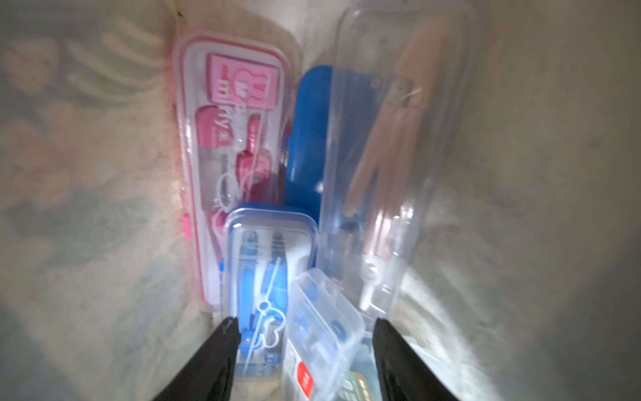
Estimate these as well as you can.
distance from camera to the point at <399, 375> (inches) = 2.8
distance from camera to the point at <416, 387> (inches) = 2.4
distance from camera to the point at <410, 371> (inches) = 2.6
